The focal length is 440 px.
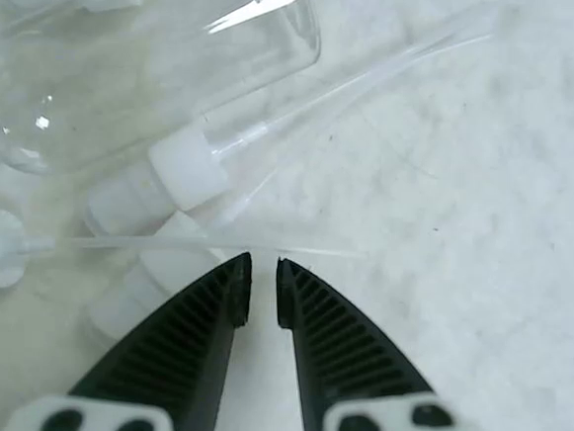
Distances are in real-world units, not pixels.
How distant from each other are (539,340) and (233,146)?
0.400ft

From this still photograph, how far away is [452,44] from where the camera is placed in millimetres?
161

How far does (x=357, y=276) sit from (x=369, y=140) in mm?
47

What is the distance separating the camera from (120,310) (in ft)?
0.456

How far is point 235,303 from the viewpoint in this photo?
0.116 metres

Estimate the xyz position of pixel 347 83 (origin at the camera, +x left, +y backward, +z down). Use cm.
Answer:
(-2.1, -15.8, -4.7)

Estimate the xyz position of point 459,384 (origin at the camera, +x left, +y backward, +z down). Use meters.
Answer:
(-0.056, -0.145, 0.055)

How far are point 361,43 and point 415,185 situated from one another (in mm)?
54

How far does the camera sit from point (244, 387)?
145 millimetres

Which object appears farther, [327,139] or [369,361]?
[327,139]

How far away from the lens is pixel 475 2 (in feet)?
0.537

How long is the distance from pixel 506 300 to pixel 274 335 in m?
0.079

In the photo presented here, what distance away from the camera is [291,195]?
154mm

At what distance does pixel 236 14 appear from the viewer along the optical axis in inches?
6.21

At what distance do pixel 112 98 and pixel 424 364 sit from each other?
13.9cm

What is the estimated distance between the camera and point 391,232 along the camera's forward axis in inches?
6.00

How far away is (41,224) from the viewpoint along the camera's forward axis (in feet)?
0.486

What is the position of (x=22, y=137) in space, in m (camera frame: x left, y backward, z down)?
(0.088, -0.149, -0.026)

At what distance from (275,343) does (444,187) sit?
7.9 cm

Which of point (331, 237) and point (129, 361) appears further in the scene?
point (331, 237)
